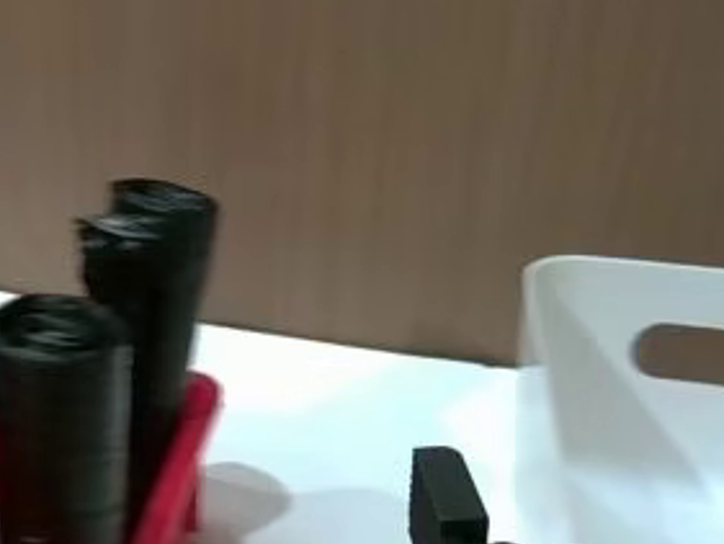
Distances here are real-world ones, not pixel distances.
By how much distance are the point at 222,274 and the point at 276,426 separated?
0.112 metres

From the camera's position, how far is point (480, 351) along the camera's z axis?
24.38 inches

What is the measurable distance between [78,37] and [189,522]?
0.276 m

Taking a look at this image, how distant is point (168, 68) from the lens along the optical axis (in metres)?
0.559

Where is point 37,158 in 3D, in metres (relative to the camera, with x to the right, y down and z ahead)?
(-0.197, -0.068, 0.594)

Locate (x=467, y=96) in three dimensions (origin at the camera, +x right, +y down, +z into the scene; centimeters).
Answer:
(5.5, -9.3, 54.9)

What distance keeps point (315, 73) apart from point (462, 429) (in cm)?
20.5

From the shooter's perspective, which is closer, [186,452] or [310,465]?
[186,452]

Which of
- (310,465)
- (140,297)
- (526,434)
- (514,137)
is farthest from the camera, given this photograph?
(514,137)

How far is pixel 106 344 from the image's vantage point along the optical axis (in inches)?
11.82

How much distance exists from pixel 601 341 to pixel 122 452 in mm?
263

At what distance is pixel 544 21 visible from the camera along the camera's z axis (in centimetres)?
52.7

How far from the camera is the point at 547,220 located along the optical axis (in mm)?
576

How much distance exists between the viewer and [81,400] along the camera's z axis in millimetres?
294

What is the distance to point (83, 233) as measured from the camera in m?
0.387

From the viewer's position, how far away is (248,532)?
0.473 meters

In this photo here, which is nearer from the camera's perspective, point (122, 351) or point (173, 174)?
point (122, 351)

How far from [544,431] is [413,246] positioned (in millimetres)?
225

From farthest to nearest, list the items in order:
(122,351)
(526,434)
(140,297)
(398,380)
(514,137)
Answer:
(398,380) → (514,137) → (526,434) → (140,297) → (122,351)

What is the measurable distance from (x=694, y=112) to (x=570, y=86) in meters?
0.061

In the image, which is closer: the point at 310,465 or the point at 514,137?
the point at 310,465

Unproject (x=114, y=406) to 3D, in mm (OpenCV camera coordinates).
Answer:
(-75, 41, 306)

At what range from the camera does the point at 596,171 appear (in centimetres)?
56.0
